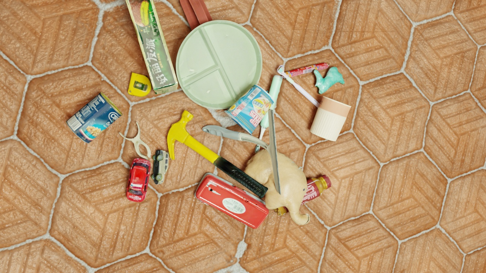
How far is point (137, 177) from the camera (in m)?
0.861
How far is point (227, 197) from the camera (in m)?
0.920
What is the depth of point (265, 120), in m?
0.951
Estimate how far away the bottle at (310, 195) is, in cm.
98.2
